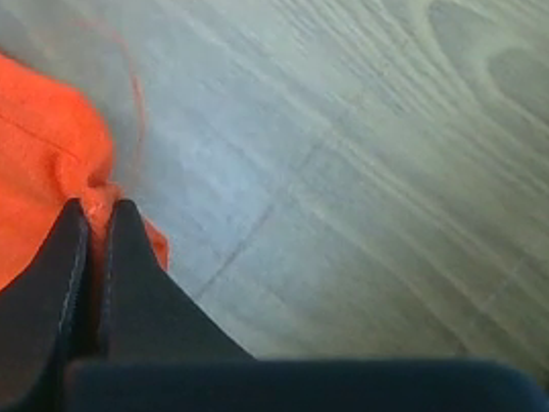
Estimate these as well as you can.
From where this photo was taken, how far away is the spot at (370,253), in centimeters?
23.6 cm

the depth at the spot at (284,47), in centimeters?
22.0 cm

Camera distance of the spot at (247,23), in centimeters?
21.6 cm

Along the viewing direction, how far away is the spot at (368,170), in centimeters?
23.2 cm

